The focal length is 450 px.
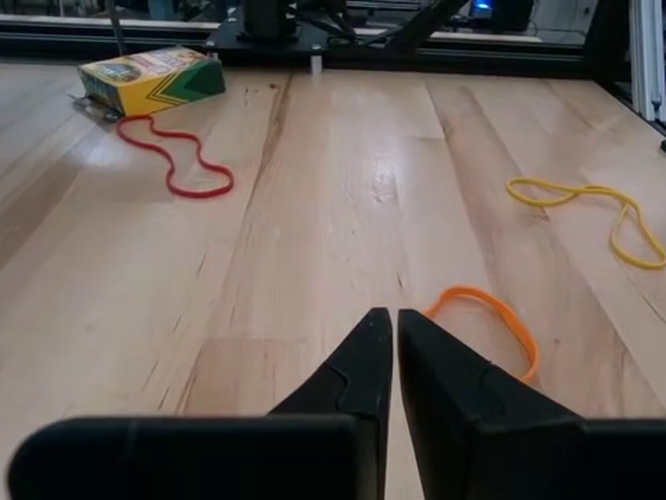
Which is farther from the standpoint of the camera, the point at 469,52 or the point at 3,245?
the point at 469,52

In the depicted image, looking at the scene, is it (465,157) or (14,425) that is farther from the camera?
(465,157)

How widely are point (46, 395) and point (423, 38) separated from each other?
0.455m

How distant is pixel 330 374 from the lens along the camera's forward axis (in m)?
0.072

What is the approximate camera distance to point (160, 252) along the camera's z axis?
241 millimetres

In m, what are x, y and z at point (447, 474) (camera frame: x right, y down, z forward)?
(0.018, 0.035, 0.069)

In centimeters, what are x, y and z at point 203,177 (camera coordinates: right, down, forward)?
(-8.6, -4.8, 30.2)

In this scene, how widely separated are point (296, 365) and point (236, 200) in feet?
0.429

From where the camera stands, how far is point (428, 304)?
213 mm

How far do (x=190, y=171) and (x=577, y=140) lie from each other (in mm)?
305

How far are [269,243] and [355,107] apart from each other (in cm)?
20.6

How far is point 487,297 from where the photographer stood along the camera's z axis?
0.695 ft

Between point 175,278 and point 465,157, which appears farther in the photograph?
point 465,157

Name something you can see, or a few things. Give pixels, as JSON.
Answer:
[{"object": "yellow band", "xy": [597, 190]}]

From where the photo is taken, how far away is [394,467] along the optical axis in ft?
0.499

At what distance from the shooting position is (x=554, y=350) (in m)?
0.191

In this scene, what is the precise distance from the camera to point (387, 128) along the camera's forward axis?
36.9 centimetres

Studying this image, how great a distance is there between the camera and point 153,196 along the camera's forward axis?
0.283 metres
